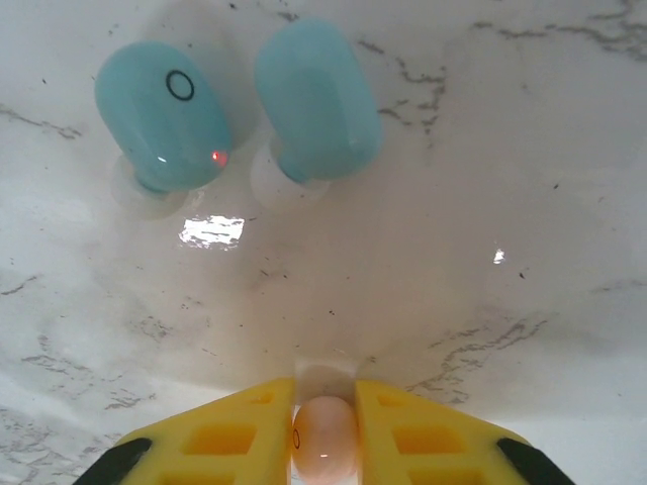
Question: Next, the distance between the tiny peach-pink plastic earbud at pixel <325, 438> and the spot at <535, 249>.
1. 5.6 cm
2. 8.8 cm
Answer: 1

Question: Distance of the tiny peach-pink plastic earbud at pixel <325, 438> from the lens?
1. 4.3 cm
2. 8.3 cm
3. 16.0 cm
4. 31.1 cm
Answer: 2

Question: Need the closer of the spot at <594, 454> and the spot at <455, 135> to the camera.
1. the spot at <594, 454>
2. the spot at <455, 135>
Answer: 2

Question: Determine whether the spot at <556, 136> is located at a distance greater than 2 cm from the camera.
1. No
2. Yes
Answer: 2

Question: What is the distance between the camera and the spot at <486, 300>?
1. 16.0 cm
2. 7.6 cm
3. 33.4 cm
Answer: 2

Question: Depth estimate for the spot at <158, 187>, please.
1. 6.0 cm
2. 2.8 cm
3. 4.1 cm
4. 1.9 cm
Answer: 1

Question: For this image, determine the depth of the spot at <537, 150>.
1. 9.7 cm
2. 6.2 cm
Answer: 2

